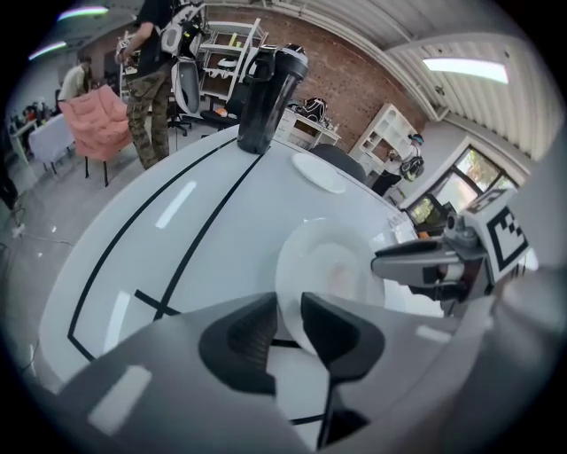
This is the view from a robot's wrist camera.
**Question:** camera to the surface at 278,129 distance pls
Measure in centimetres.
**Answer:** 204.5 centimetres.

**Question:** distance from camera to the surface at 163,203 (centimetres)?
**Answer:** It's about 11.4 centimetres away.

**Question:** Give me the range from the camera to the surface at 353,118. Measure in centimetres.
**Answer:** I'd estimate 212.6 centimetres.

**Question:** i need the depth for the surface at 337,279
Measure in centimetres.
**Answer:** 14.0 centimetres from the camera.

